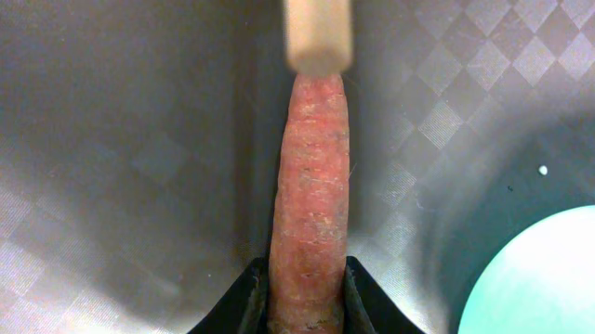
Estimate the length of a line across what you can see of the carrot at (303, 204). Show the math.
Physical size ≈ 2.0 cm
Edge pixels: (275, 203), (347, 206)
Apparent size = √((347 − 275)² + (206 − 203)²) = 72 px
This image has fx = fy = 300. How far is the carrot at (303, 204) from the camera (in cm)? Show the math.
Distance = focal length × physical size ÷ apparent size = 300 × 2.0 ÷ 72 = 8.3 cm
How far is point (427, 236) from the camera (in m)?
0.104
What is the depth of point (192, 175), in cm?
8.8
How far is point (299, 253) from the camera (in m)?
0.078
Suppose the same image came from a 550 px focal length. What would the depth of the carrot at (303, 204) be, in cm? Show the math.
Distance = focal length × physical size ÷ apparent size = 550 × 2.0 ÷ 72 = 15.3 cm
